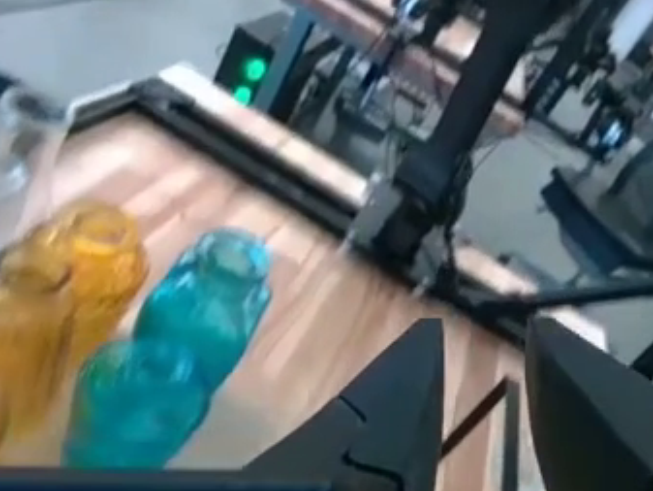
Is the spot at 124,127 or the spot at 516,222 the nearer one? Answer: spot at 124,127
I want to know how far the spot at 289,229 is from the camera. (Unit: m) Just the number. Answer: 0.774
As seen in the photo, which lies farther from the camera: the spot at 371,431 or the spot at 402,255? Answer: spot at 402,255
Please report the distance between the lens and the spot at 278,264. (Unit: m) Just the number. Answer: 0.711
